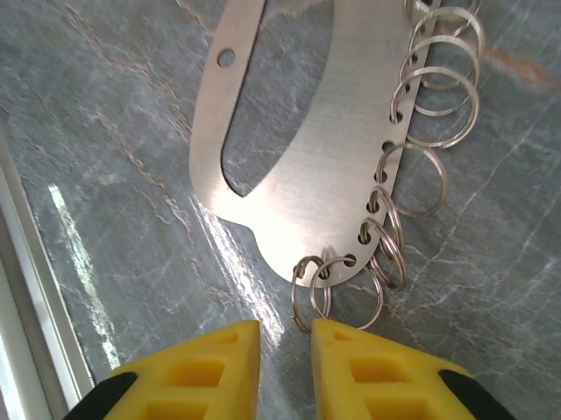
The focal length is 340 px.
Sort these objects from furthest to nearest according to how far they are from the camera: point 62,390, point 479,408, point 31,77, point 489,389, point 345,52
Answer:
point 31,77 → point 62,390 → point 345,52 → point 489,389 → point 479,408

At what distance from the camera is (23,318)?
15.9 cm

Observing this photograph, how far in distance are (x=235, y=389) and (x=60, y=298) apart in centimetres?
12.6

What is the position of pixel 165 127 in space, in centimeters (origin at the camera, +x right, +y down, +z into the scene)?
(-5.0, -3.3, 14.3)

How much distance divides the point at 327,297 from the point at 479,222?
0.052 metres

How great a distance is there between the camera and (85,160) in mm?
154

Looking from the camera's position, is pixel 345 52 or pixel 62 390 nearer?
pixel 345 52

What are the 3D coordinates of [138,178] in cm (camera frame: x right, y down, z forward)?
(-6.1, -1.2, 14.3)

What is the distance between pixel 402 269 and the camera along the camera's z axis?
0.106 m

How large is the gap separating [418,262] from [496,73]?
64 millimetres

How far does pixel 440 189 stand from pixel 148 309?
115 millimetres

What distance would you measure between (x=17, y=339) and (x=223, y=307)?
10.9 cm

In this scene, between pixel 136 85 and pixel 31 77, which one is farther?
pixel 31 77

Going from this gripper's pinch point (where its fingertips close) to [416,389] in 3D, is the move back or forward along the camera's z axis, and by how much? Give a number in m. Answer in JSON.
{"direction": "back", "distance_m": 0.034}

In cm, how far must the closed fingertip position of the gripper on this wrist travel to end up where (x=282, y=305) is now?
2.4

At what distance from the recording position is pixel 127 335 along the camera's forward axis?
0.135 metres

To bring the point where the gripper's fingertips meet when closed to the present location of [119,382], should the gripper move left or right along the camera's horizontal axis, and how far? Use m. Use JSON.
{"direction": "left", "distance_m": 0.030}

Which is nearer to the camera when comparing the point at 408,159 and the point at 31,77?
the point at 408,159

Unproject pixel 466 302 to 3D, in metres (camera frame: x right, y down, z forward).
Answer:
(0.054, 0.028, 0.100)

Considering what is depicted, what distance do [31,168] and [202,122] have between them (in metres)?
0.095

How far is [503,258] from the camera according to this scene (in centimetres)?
9.9

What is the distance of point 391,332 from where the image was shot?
4.15 inches

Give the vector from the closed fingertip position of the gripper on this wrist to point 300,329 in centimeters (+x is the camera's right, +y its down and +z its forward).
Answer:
(0.5, 0.6, 2.1)

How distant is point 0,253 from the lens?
169 millimetres

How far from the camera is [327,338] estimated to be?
0.078 metres

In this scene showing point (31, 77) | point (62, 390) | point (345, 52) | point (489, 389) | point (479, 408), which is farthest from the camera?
point (31, 77)

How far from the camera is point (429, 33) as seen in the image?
113 millimetres
